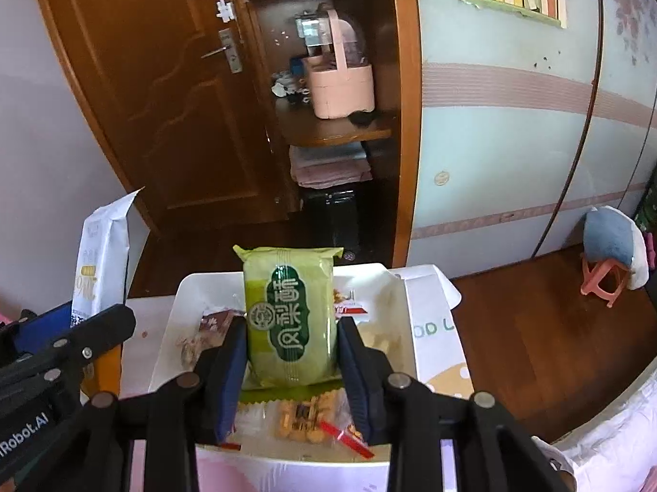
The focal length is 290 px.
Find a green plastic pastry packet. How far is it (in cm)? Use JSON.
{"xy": [289, 284], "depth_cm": 11.7}
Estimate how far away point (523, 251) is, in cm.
105.2
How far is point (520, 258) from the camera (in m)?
1.09
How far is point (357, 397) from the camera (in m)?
0.08
